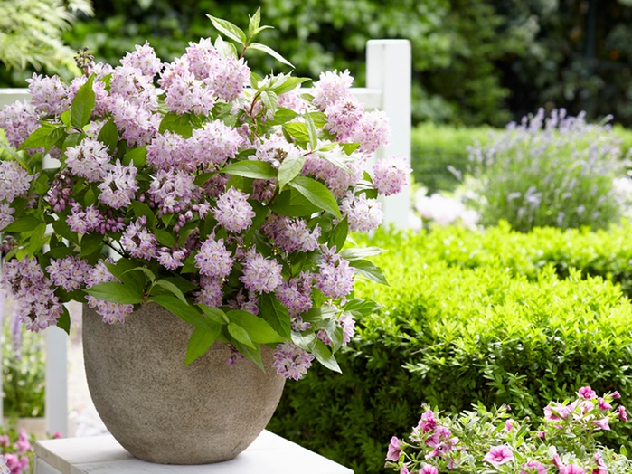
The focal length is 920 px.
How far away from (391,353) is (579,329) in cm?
47

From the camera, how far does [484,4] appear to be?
10828 millimetres

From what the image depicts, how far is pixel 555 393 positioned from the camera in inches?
82.9

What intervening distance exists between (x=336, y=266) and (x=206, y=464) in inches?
19.7

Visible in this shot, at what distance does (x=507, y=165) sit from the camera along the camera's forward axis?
15.1 feet

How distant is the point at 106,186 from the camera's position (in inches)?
63.0

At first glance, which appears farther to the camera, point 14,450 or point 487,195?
point 487,195

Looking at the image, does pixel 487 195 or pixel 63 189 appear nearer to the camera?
pixel 63 189

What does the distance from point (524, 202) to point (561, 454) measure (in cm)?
279

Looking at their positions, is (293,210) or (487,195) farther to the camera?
(487,195)

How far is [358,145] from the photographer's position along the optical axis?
1753 millimetres

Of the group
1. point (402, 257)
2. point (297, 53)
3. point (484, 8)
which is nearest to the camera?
point (402, 257)

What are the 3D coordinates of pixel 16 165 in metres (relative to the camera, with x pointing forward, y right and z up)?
(1.74, -0.57, 0.13)

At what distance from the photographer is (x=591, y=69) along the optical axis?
37.7 ft

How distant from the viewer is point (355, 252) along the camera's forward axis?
184cm

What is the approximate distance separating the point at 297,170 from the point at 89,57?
1.60 feet

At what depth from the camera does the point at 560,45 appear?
37.2 ft

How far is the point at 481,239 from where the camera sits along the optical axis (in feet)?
10.8

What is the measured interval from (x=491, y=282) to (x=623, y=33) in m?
9.73

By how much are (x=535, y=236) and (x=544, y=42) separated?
8430mm

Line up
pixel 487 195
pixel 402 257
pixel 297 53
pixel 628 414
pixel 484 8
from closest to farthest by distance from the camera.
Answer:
pixel 628 414 < pixel 402 257 < pixel 487 195 < pixel 297 53 < pixel 484 8

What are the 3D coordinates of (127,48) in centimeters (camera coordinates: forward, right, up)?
(811, -168, 167)

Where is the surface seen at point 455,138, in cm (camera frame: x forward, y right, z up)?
(863, 131, 92)
